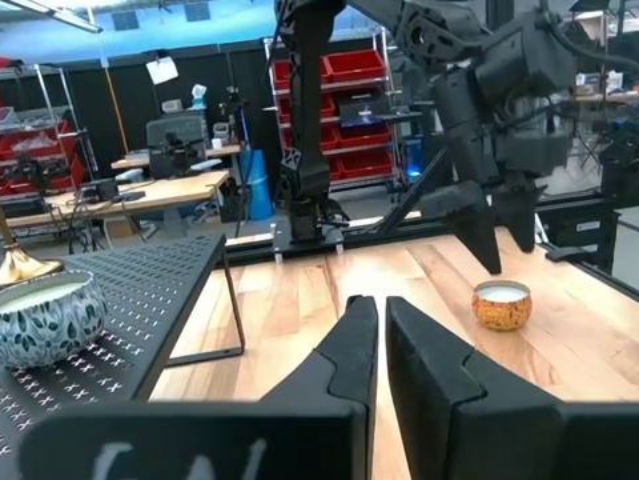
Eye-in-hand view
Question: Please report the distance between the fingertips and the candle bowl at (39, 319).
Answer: I'd put it at 7.9 inches.

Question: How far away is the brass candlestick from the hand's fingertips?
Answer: It's 15.7 inches.

